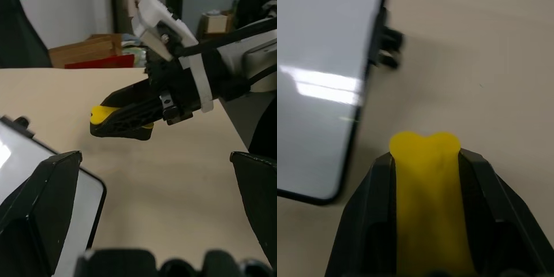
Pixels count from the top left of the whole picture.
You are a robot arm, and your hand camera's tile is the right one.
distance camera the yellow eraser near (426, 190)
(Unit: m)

0.088 meters.

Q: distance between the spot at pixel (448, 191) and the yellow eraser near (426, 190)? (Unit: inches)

0.3 inches.

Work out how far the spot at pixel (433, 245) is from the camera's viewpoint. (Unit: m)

0.079 meters.

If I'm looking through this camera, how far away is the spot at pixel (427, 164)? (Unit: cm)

9.4 centimeters.

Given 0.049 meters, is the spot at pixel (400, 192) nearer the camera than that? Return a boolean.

False

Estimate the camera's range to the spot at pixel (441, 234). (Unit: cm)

8.1 centimeters.

